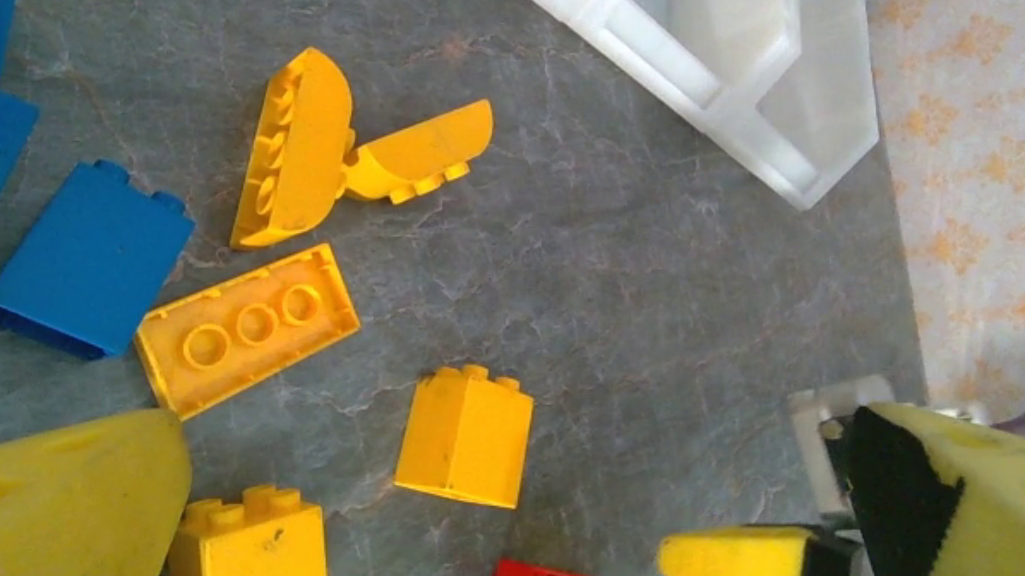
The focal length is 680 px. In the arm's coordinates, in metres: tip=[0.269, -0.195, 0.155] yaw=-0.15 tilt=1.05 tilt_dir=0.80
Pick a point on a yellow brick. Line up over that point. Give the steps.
Yellow brick: at (225, 336)
Going straight down, the gripper lands at: (160, 433)
Gap right in the picture ≈ 0.009 m
Gap up in the picture ≈ 0.027 m
Picture right, in the arm's axes = (cos(yaw), sin(yaw)) = (cos(-0.15), sin(-0.15)) = (0.989, -0.149)
Picture up, in the arm's axes = (-sin(yaw), cos(yaw)) = (0.149, 0.989)
Move = gap right * picture right + gap up * picture up = 0.009 * (0.989, -0.149) + 0.027 * (0.149, 0.989) = (0.013, 0.025) m
Goal = tip + move = (0.269, -0.195) + (0.013, 0.025) = (0.282, -0.170) m
Length of the move = sqrt(0.013^2 + 0.025^2) = 0.028 m
Lined up before the move (within 0.02 m)? 0.028 >= 0.02, so no
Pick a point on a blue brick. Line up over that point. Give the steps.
Blue brick: at (95, 259)
Going straight down, the gripper lands at: (160, 433)
Gap right in the picture ≈ -0.031 m
Gap up in the picture ≈ 0.041 m
Picture right, in the arm's axes = (cos(yaw), sin(yaw)) = (cos(-0.15), sin(-0.15)) = (0.989, -0.149)
Picture up, in the arm's axes = (-sin(yaw), cos(yaw)) = (0.149, 0.989)
Move = gap right * picture right + gap up * picture up = -0.031 * (0.989, -0.149) + 0.041 * (0.149, 0.989) = (-0.025, 0.045) m
Goal = tip + move = (0.269, -0.195) + (-0.025, 0.045) = (0.244, -0.150) m
Length of the move = sqrt((-0.025)^2 + 0.045^2) = 0.051 m
Lined up before the move (within 0.02 m)? 0.051 >= 0.02, so no
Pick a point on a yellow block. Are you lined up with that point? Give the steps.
Yellow block: at (465, 446)
Going straight down, the gripper lands at: (160, 433)
Gap right in the picture ≈ 0.086 m
Gap up in the picture ≈ -0.005 m
Picture right, in the arm's axes = (cos(yaw), sin(yaw)) = (cos(-0.15), sin(-0.15)) = (0.989, -0.149)
Picture up, in the arm's axes = (-sin(yaw), cos(yaw)) = (0.149, 0.989)
Move = gap right * picture right + gap up * picture up = 0.086 * (0.989, -0.149) + (-0.005) * (0.149, 0.989) = (0.084, -0.018) m
Goal = tip + move = (0.269, -0.195) + (0.084, -0.018) = (0.353, -0.213) m
Length of the move = sqrt(0.084^2 + (-0.018)^2) = 0.086 m
Lined up (within 0.02 m)? 0.086 >= 0.02, so no
